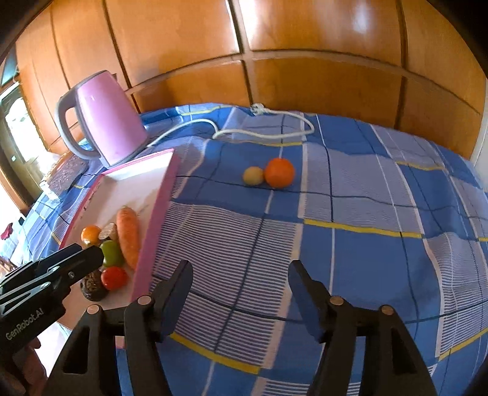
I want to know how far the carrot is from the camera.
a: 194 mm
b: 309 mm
a: 194 mm
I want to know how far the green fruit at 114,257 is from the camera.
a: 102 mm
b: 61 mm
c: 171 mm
c: 171 mm
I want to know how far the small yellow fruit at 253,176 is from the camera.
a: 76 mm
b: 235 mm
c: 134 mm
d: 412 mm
b: 235 mm
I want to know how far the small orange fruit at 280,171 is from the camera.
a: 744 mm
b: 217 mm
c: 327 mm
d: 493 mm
b: 217 mm
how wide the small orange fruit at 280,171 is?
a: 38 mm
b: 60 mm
a: 38 mm
